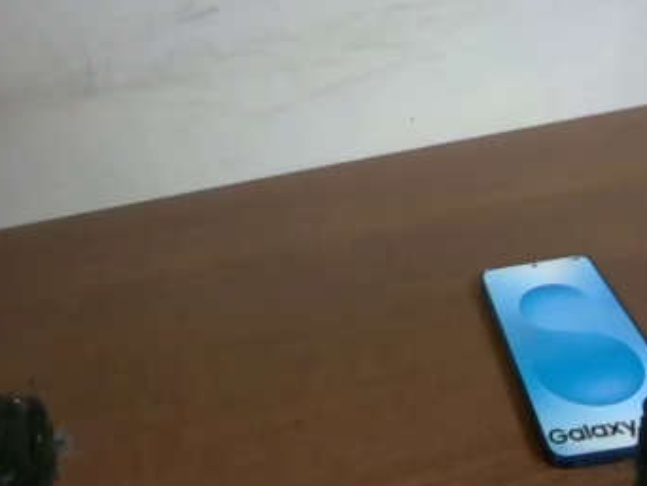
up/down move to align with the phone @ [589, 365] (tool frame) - down: 6 inches
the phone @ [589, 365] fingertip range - 11 inches
